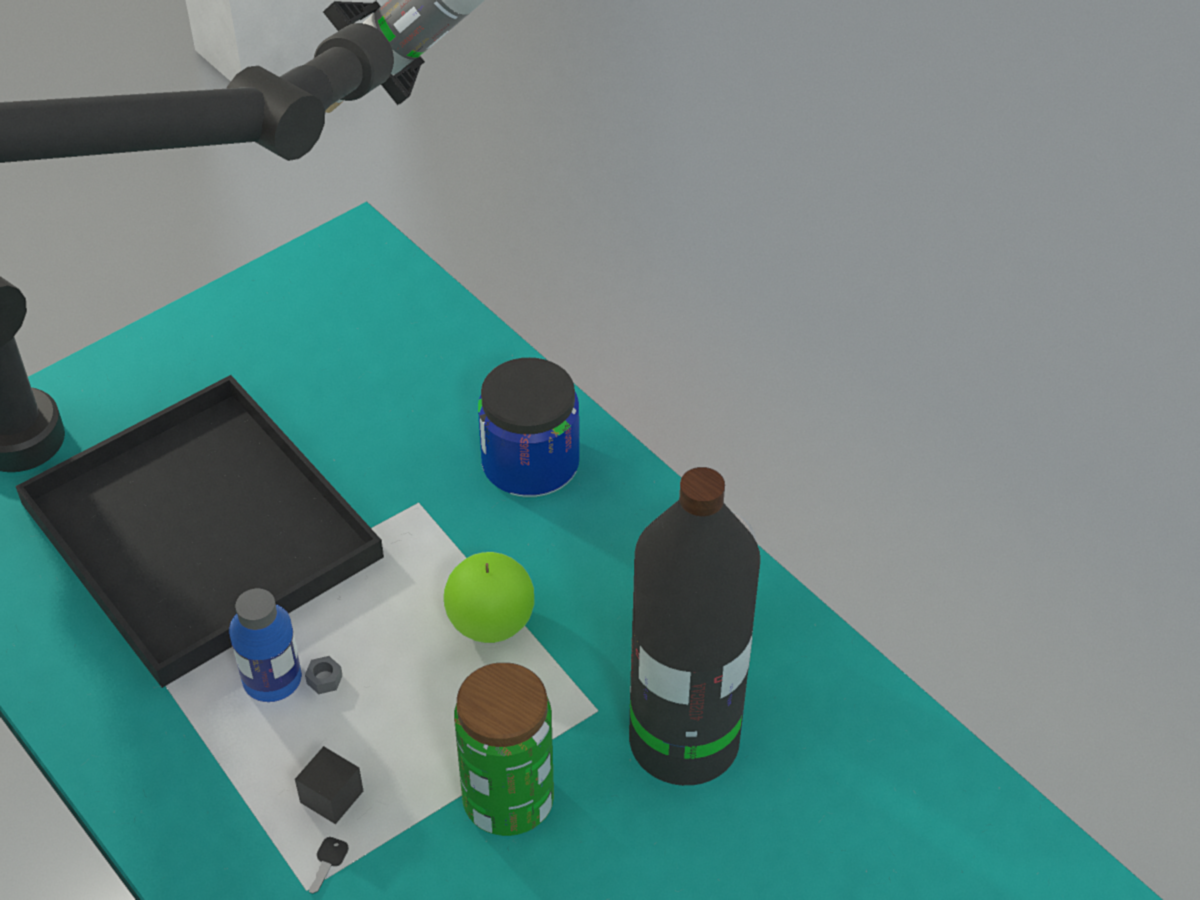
[request] I need the actual distance from the tray at (x=197, y=525) to the block at (x=329, y=785), not the on-screen one.
a: 0.31 m b: 0.15 m
[reply] a: 0.31 m
[request] Depth reading at point (x=551, y=444)?
a: 1.57 m b: 2.83 m
[reply] a: 1.57 m
[request] Relative to the camera, is the jar at (x=505, y=748) nearer than the tray at (x=197, y=525)?
a: Yes b: No
[reply] a: Yes
[request] Which is further off, point (x=75, y=506) or the block at (x=329, y=785)?
a: the block at (x=329, y=785) b: point (x=75, y=506)
[reply] b: point (x=75, y=506)
[request] Please compute the straight-line distance between the jar at (x=505, y=748) and point (x=466, y=669).
a: 0.41 m b: 0.20 m c: 0.28 m d: 0.58 m
[reply] b: 0.20 m
